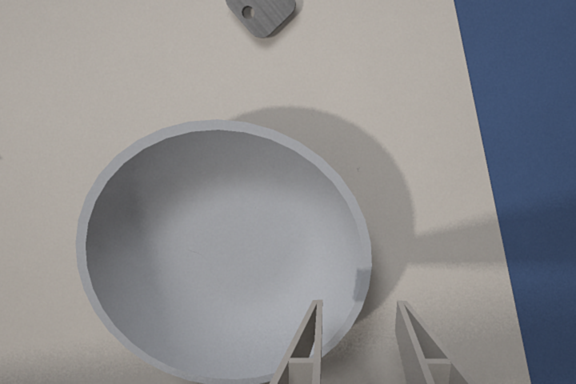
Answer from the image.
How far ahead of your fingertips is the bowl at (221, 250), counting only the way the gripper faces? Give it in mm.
I'd say 33 mm.
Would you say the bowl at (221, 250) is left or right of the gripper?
I'd say left.
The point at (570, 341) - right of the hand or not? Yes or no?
yes
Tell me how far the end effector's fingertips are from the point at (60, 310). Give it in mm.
The gap is 122 mm.
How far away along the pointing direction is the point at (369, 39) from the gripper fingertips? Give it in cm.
Close to 3.8 cm.
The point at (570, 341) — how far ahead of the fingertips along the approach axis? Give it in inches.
Estimated 1.6 in.
